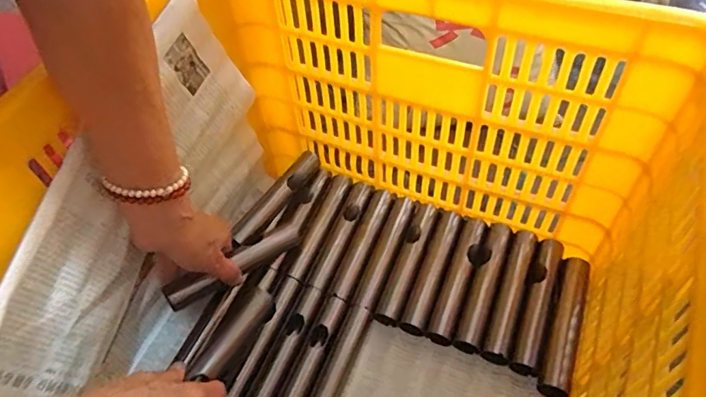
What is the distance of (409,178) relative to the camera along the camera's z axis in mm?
547

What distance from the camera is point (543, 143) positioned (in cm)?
43.6

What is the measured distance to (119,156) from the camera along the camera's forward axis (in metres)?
0.353

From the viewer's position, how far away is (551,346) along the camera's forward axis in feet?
1.478

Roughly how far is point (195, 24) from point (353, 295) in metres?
0.286

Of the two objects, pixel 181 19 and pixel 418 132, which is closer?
pixel 181 19

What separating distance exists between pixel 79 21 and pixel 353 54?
0.231 m

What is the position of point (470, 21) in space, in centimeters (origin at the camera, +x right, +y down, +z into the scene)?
(8.8, -13.2, 38.2)

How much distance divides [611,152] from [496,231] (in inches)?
6.00

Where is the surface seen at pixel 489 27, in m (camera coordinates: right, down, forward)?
(0.101, -0.127, 0.380)

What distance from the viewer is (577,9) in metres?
0.347

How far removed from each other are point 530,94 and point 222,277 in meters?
0.309

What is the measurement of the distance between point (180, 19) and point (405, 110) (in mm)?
210

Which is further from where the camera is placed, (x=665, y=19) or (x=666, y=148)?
(x=666, y=148)

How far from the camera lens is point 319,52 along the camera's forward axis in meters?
0.473

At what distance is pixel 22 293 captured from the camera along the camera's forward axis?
341mm

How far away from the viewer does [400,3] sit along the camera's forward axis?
15.54 inches

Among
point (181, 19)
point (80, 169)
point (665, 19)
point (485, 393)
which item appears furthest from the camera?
point (485, 393)

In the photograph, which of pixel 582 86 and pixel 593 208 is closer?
pixel 582 86

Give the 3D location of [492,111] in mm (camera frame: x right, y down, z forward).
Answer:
(119, -74, 436)

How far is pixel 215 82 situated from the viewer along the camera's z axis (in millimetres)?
467

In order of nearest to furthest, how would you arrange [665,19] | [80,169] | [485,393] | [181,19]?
[665,19] < [80,169] < [181,19] < [485,393]

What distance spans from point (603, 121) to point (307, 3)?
0.855ft
